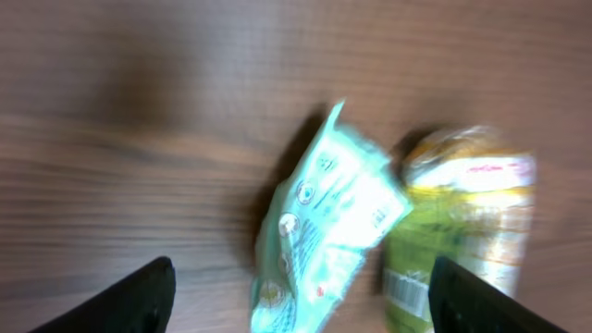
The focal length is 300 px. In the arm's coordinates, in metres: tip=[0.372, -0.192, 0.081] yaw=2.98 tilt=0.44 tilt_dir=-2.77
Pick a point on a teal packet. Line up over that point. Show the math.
Teal packet: at (339, 203)
Where the gripper would land: (242, 197)
Offset right in the picture ≈ 0.046 m
Offset up in the picture ≈ -0.001 m
Picture right, in the arm's axes = (cos(yaw), sin(yaw)) = (cos(2.98), sin(2.98)) = (-0.987, 0.161)
Picture up, in the arm's axes = (-sin(yaw), cos(yaw)) = (-0.161, -0.987)
Move = offset right × picture right + offset up × picture up = 0.046 × (-0.987, 0.161) + (-0.001) × (-0.161, -0.987) = (-0.045, 0.008) m
Goal = tip + move = (0.372, -0.192) + (-0.045, 0.008) = (0.327, -0.184) m
Distance to move = √((-0.045)² + 0.008²) = 0.046 m
Already lined up (within 0.02 m)? 0.046 ≥ 0.02, so no
